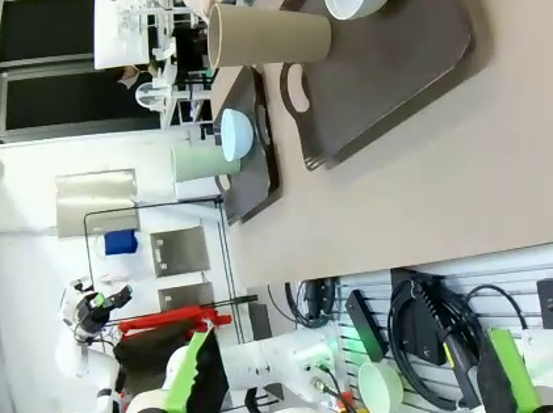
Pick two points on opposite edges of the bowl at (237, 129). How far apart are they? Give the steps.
Real span ≈ 9.9 cm
Edges: (237, 112), (237, 159)
Span in the image = 159 - 112 = 47 px
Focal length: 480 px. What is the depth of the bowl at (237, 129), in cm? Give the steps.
Depth = focal length * real span / span in the image = 480 * 9.9 / 47 = 101.1 cm
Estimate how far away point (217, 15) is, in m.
0.60
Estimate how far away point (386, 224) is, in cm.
58.7
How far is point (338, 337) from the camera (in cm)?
109.5
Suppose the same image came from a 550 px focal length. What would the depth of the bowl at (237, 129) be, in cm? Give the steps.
Depth = focal length * real span / span in the image = 550 * 9.9 / 47 = 115.9 cm
